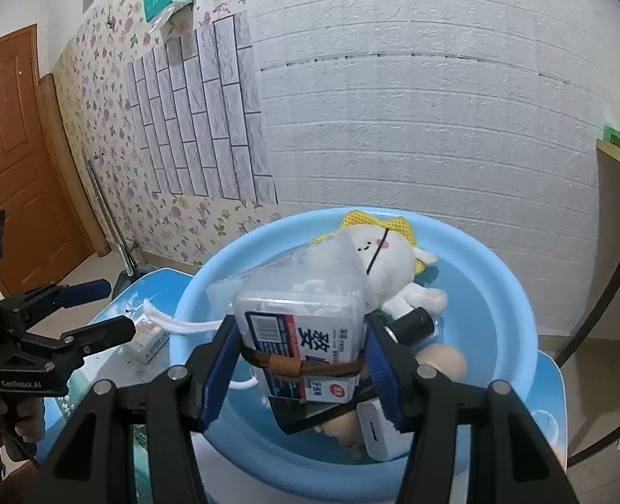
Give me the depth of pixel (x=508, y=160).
46.5 cm

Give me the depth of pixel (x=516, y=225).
53.6 cm

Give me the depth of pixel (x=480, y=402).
6.3 cm

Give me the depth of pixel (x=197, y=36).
55.1 cm

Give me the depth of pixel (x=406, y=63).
44.6 cm

